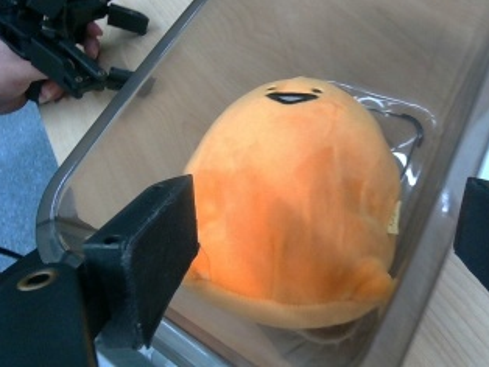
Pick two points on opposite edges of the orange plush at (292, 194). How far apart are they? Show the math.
Physical size ≈ 13.2 cm
Opposite edges: (290, 327), (294, 80)
Apparent size = √((294 − 290)² + (327 − 80)²) = 247 px
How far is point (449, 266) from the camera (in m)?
0.22
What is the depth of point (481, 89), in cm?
27.4
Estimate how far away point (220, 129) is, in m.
0.18
